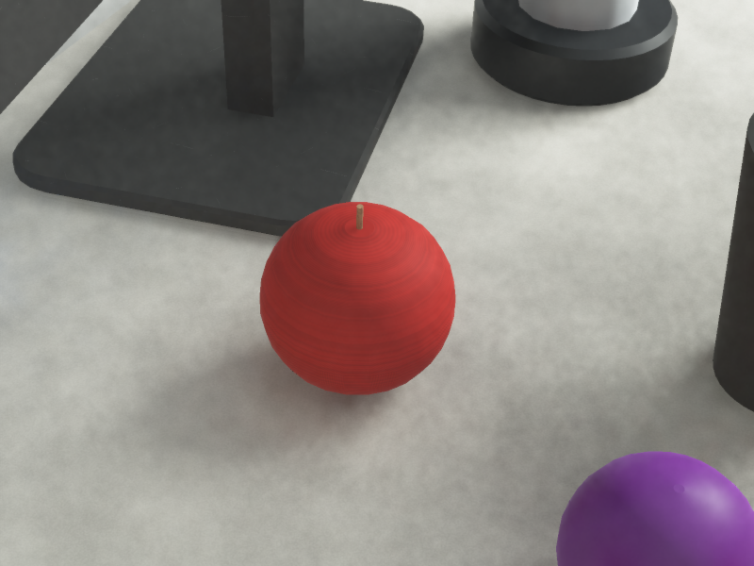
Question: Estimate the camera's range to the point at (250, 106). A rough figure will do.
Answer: From where the picture was taken, the point at (250, 106) is about 621mm away.

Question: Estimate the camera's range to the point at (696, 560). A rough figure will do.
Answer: From where the picture was taken, the point at (696, 560) is about 360mm away.

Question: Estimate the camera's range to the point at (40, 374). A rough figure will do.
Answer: From where the picture was taken, the point at (40, 374) is about 492mm away.

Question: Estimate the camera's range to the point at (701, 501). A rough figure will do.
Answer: From where the picture was taken, the point at (701, 501) is about 369mm away.

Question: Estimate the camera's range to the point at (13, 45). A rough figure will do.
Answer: From where the picture was taken, the point at (13, 45) is about 399mm away.

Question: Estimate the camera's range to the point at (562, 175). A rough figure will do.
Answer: From where the picture was taken, the point at (562, 175) is about 607mm away.

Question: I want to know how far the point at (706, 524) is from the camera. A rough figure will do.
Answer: The point at (706, 524) lies at roughly 365mm from the camera.

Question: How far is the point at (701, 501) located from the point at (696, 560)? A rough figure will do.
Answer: distance from the point at (701, 501) to the point at (696, 560) is roughly 19mm

